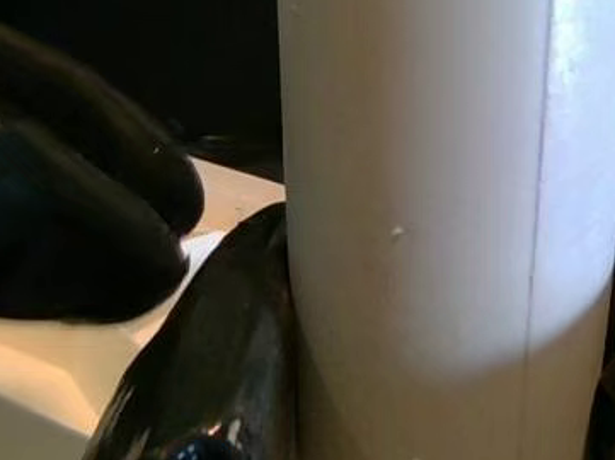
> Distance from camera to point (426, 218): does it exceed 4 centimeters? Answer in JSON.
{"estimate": true}
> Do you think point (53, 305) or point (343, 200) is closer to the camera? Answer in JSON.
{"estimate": "point (343, 200)"}
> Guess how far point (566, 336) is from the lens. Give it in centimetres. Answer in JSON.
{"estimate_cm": 6.5}
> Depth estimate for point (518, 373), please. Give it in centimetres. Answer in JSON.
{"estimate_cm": 6.5}
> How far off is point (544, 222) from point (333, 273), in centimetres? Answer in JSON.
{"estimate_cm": 2.0}
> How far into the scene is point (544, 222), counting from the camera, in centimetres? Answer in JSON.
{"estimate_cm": 6.0}
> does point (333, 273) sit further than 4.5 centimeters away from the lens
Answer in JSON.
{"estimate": true}
